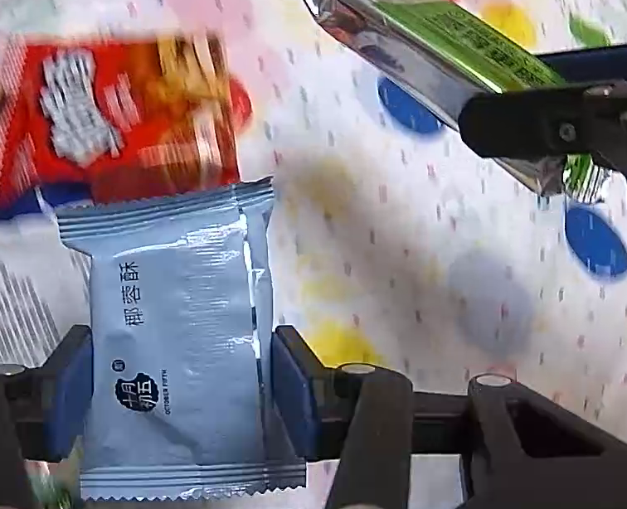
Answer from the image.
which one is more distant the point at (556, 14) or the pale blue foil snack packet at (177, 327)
point at (556, 14)
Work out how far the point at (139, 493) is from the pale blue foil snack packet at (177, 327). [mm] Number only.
44
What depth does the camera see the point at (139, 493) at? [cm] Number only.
14
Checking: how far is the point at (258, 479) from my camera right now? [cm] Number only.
15
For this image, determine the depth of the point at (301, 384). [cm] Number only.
12
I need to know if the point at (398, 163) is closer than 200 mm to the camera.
No.
